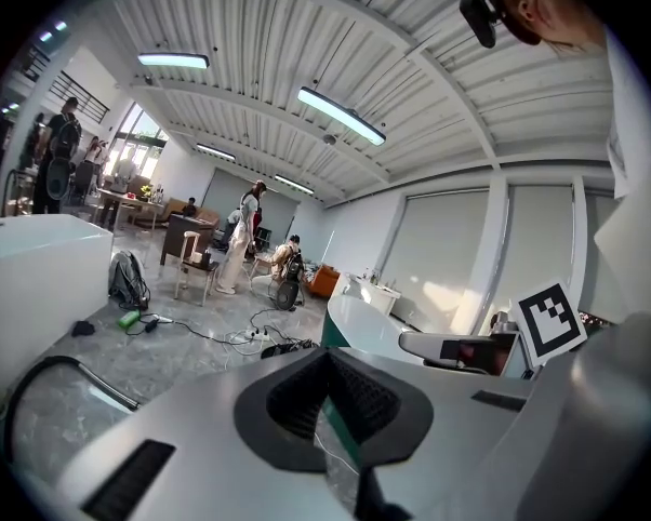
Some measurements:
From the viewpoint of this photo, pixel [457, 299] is 1.62 meters away.
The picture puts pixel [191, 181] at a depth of 4.12 meters.
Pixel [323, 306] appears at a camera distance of 3.16 meters.
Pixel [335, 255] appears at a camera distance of 4.56 meters.
